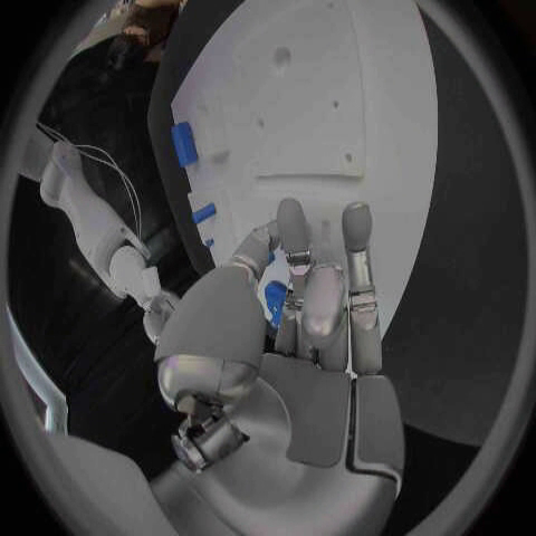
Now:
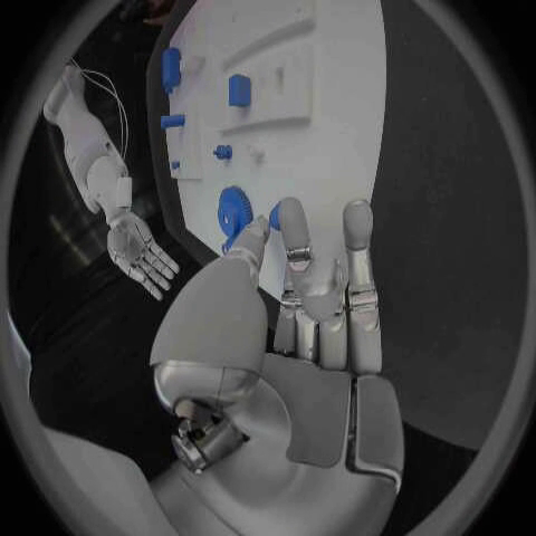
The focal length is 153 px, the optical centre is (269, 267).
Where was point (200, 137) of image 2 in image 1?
[235, 228]
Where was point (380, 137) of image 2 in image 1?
[402, 291]
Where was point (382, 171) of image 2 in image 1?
[400, 306]
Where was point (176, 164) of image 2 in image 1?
[210, 242]
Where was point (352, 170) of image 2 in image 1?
[379, 304]
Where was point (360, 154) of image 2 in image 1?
[386, 297]
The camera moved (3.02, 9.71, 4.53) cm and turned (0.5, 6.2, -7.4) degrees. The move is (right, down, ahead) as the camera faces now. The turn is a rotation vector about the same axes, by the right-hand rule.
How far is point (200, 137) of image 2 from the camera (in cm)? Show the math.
Same point in image 1: (235, 228)
Lens distortion: too large to triangulate
Depth by eye ~ 17.9 cm
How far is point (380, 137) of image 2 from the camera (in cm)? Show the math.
Same point in image 1: (402, 291)
Lens distortion: too large to triangulate
Depth by eye ~ 6.8 cm
